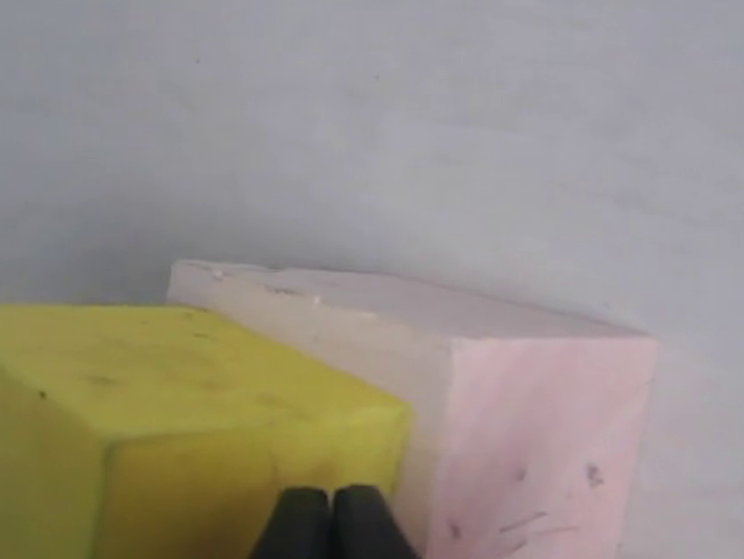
(1) Suppose each object is pasted where the other one was. Is the pale wooden cube located at x=526, y=397 now to the right or left of the large cube located at x=100, y=458?
Solution: left
(2) Sweeping your eyes left to right across the picture, which one do you see second, the large cube located at x=100, y=458 or the pale wooden cube located at x=526, y=397?
Solution: the pale wooden cube
